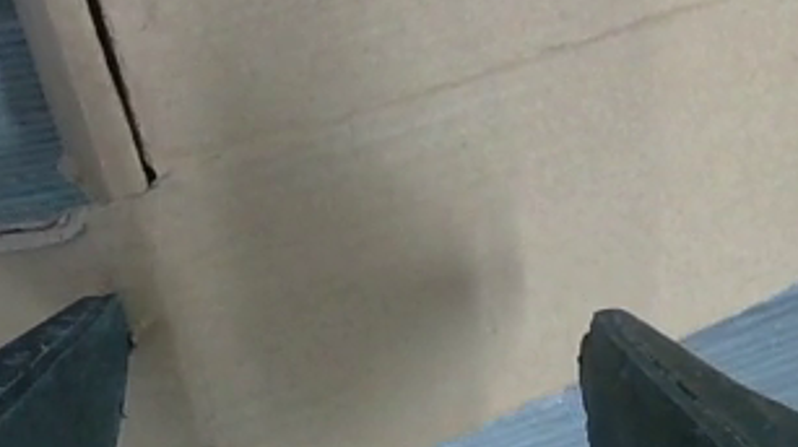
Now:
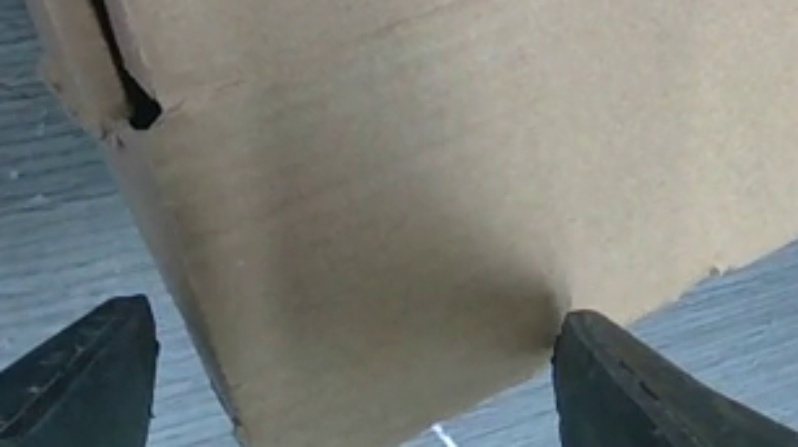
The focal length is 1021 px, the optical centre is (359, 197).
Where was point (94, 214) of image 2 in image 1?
hidden
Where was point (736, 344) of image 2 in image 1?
out of view
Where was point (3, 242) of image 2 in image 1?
hidden
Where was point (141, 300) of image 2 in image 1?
on the gripper
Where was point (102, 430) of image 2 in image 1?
on the gripper
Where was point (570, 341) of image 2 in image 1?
on the gripper
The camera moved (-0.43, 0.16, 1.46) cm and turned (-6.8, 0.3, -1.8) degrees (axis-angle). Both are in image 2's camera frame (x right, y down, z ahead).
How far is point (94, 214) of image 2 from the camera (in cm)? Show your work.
Same point in image 1: hidden, so can't triangulate
Estimated depth ≈ 19.4 cm
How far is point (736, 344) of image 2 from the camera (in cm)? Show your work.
Same point in image 1: out of view, so can't triangulate
Estimated depth ≈ 27.6 cm
